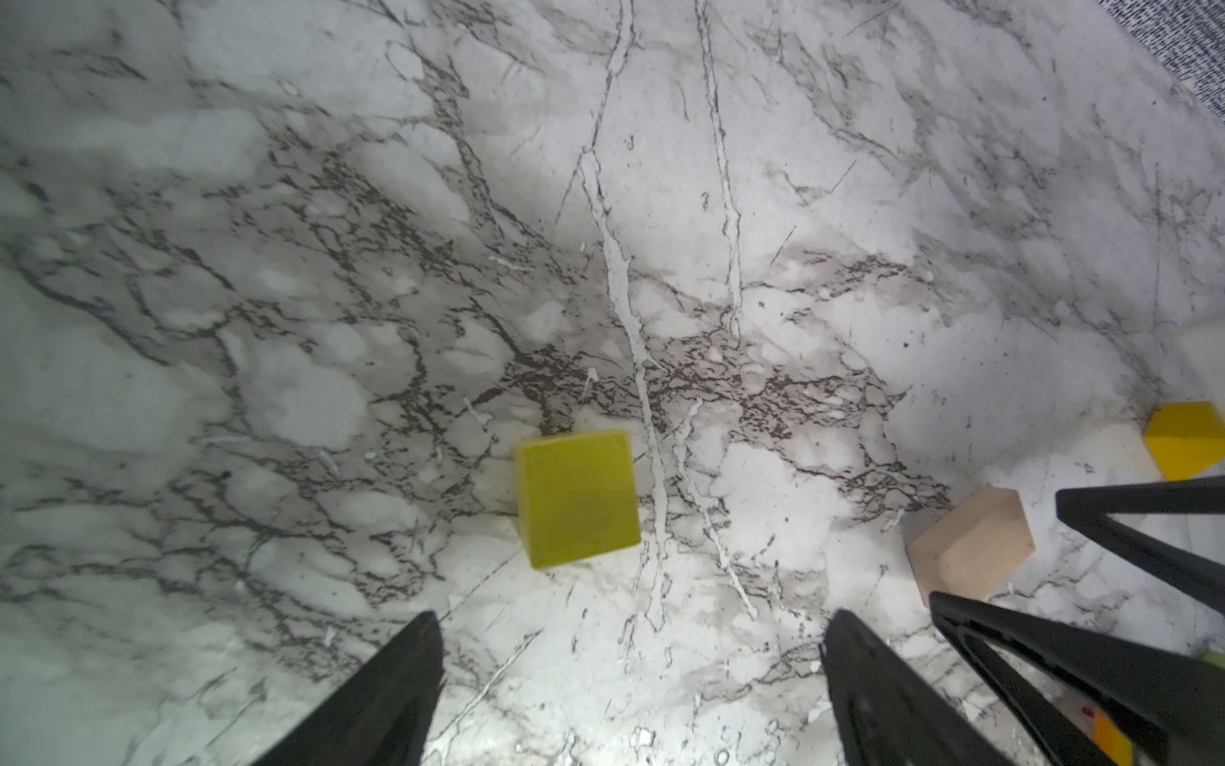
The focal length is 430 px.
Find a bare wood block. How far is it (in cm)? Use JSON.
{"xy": [967, 554], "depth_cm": 18.0}
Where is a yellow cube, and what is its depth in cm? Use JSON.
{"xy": [571, 472], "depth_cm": 11.2}
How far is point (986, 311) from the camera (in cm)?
21.8
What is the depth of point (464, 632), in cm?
12.8
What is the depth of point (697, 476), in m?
0.157
